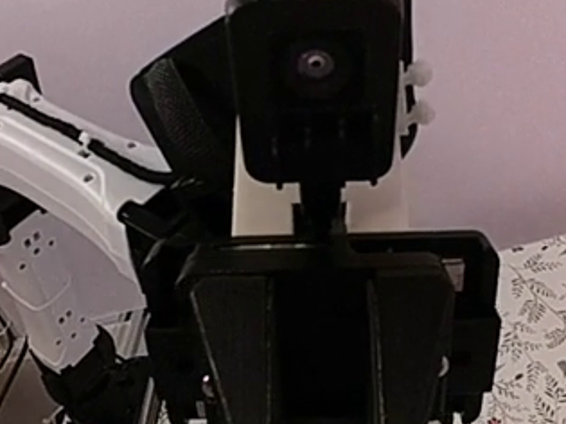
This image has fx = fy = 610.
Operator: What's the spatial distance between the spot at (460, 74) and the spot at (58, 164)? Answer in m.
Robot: ~0.512 metres.
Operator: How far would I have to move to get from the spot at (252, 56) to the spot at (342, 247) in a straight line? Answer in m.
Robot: ~0.064 metres.
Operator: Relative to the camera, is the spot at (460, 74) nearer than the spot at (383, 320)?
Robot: No.
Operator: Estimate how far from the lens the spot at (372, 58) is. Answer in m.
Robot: ~0.121 metres.
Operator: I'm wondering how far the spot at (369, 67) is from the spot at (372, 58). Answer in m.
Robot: ~0.002 metres.
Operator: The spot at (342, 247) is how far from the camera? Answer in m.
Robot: ~0.164 metres.
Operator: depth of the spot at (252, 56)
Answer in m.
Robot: ~0.121 metres.
